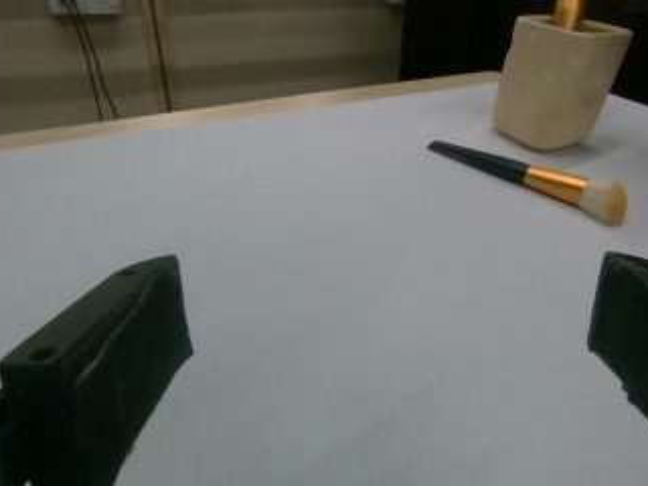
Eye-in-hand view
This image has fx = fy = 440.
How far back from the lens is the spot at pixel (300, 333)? 8.7 inches
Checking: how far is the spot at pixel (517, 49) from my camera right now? 15.5 inches
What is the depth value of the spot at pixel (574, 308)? 9.5 inches
